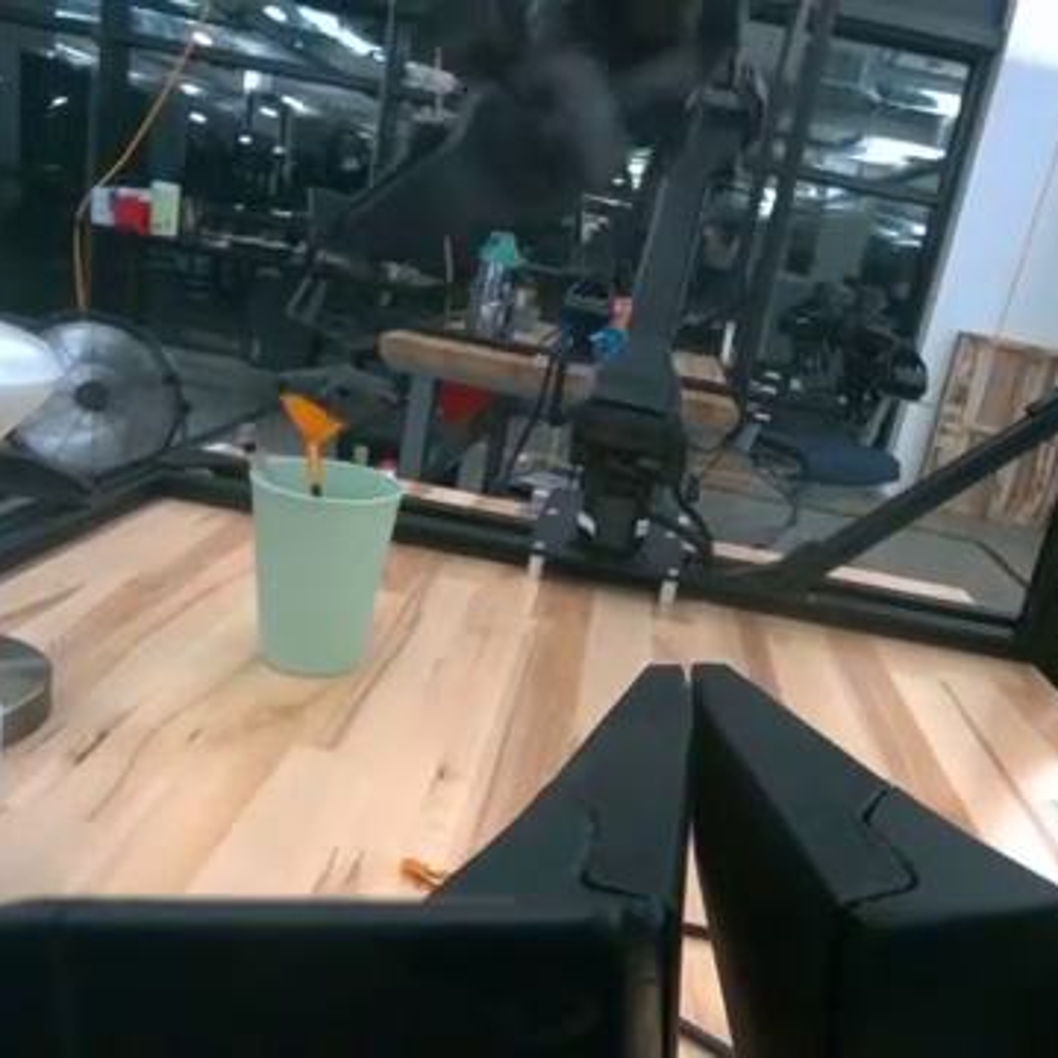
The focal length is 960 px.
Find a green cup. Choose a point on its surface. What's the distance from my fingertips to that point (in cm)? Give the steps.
Where the fingertips would meet: at (702, 704), depth ≈ 11.0 cm
Green cup: at (324, 539), depth ≈ 49.4 cm
Ahead = object depth − fingertip depth = 49.4 − 11.0 = 38.4 cm
Right of the fingertips ≈ -16.0 cm
Down from the fingertips ≈ -1.8 cm
Straight-line distance = √(ahead² + right² + down²) = √(38.4² + (-16.0)² + (-1.8)²) = 41.6 cm
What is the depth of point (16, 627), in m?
0.51
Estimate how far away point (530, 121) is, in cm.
40.7
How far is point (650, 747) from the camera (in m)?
0.08
